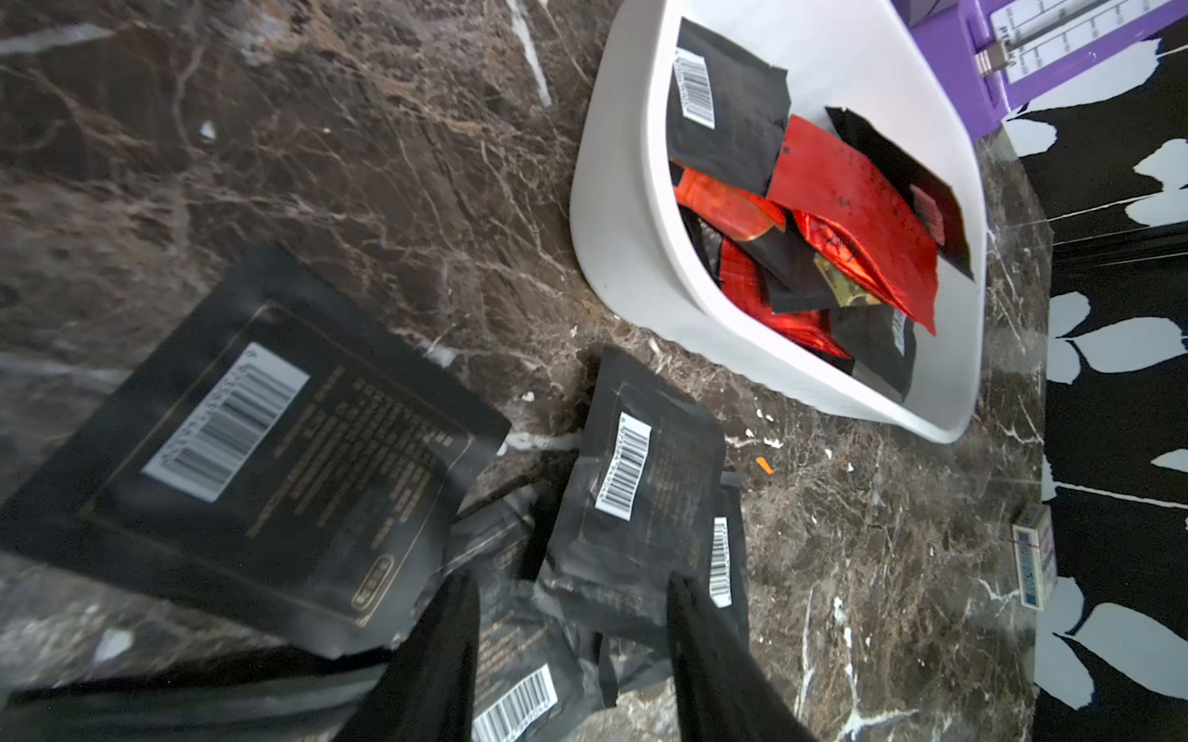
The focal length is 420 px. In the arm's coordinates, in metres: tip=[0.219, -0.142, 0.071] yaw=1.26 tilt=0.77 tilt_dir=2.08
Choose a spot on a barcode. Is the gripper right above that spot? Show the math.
Barcode: pixel (204, 454)
Where the gripper would land: (491, 528)
Error right in the image ≈ -0.075 m
Error up in the image ≈ 0.030 m
Image right, in the arm's axes = (cos(yaw), sin(yaw)) = (cos(1.26), sin(1.26)) = (0.306, 0.952)
Image up, in the arm's axes = (-sin(yaw), cos(yaw)) = (-0.952, 0.306)
Move = error right × image right + error up × image up = -0.075 × (0.306, 0.952) + 0.030 × (-0.952, 0.306) = (-0.052, -0.062) m
Target = tip + move = (0.219, -0.142) + (-0.052, -0.062) = (0.167, -0.204) m
Distance to move = √((-0.052)² + (-0.062)²) = 0.081 m
Lined up (within 0.02 m)? 0.081 ≥ 0.02, so no
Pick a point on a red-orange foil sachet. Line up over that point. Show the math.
Red-orange foil sachet: pixel (826, 183)
Where the gripper would land: (491, 528)
Error right in the image ≈ 0.132 m
Error up in the image ≈ 0.128 m
Image right, in the arm's axes = (cos(yaw), sin(yaw)) = (cos(1.26), sin(1.26)) = (0.306, 0.952)
Image up, in the arm's axes = (-sin(yaw), cos(yaw)) = (-0.952, 0.306)
Move = error right × image right + error up × image up = 0.132 × (0.306, 0.952) + 0.128 × (-0.952, 0.306) = (-0.081, 0.165) m
Target = tip + move = (0.219, -0.142) + (-0.081, 0.165) = (0.138, 0.023) m
Distance to move = √((-0.081)² + 0.165²) = 0.184 m
Lined up before the move (within 0.02 m)? 0.184 ≥ 0.02, so no
